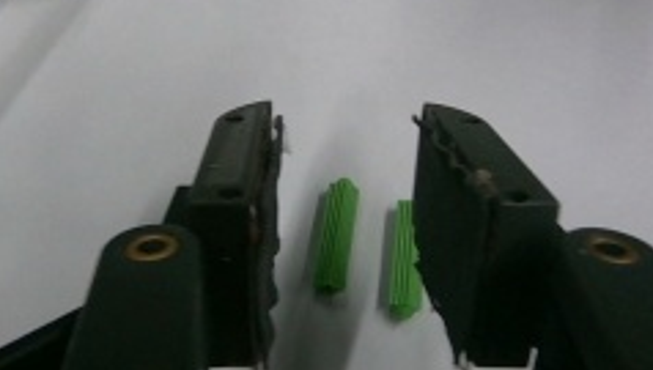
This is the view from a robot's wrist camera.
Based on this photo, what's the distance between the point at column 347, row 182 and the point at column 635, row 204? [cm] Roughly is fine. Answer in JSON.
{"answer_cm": 7}
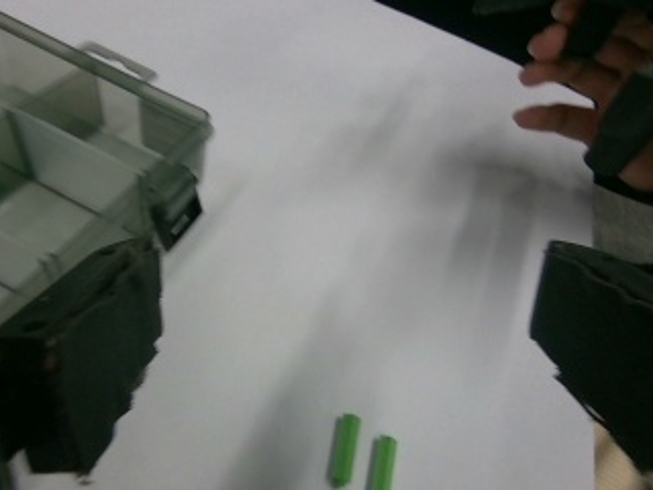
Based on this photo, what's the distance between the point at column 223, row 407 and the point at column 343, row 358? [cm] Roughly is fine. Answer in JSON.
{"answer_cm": 5}
